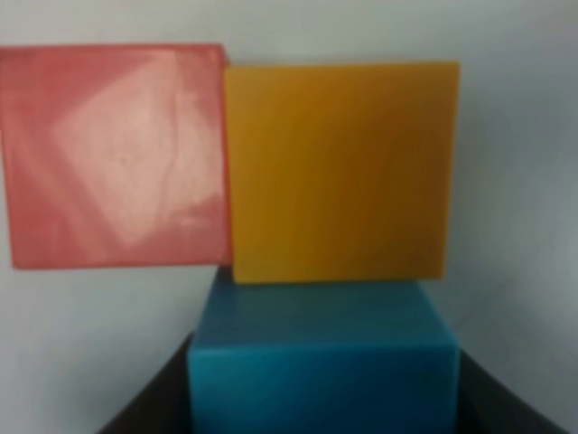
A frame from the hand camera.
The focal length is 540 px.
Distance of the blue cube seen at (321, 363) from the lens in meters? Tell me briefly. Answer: About 0.09 m from the camera.
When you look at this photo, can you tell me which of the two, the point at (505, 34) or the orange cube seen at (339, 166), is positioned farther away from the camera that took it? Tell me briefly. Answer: It would be the point at (505, 34).
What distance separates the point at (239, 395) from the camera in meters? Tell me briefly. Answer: I'd estimate 0.09 m.
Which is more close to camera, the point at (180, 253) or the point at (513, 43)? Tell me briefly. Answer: The point at (180, 253) is nearer.
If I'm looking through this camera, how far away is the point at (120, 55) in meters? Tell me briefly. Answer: 0.10 m, roughly.
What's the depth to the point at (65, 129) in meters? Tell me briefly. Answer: I'd say 0.11 m.
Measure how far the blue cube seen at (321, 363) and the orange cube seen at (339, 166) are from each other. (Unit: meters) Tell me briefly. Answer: That's roughly 0.04 m.
